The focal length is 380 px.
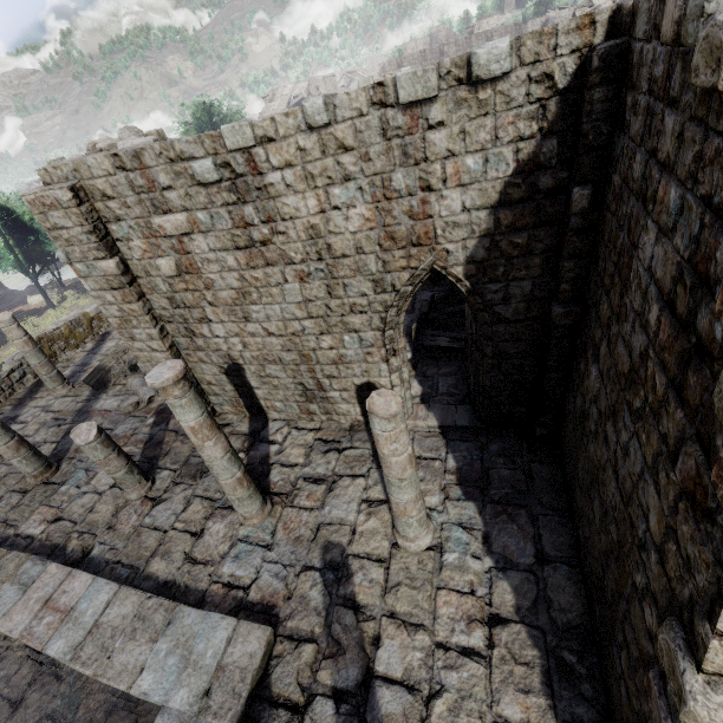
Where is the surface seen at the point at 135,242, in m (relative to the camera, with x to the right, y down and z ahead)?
(-4.83, -2.53, 8.01)

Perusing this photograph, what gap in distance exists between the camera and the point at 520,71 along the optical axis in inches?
193

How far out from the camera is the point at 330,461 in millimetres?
8991

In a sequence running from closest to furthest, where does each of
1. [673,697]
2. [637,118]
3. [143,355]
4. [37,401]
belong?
[673,697]
[637,118]
[143,355]
[37,401]

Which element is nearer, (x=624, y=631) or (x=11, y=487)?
(x=624, y=631)

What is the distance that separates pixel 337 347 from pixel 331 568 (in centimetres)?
439

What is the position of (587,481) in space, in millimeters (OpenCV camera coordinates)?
(3219, 1710, 5419)

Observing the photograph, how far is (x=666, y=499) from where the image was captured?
9.89ft

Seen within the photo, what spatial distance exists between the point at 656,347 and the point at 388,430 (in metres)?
3.05

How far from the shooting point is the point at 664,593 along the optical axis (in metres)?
3.11

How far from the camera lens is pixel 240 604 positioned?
6.68 metres

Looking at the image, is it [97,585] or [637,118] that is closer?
[637,118]

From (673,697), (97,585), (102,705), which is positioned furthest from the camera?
(97,585)

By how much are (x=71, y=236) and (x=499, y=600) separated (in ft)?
34.7

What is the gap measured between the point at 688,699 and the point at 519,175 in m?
5.83

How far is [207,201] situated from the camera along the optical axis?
708 cm

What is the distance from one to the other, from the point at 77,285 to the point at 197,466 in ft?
116

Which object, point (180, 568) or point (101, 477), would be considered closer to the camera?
point (180, 568)

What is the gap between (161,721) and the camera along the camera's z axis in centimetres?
529

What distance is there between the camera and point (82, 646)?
249 inches

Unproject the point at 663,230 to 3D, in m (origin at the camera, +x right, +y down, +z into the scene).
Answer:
(2.55, -1.10, 3.24)

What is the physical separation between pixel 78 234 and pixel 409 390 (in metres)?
7.83

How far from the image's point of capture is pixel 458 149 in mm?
5565
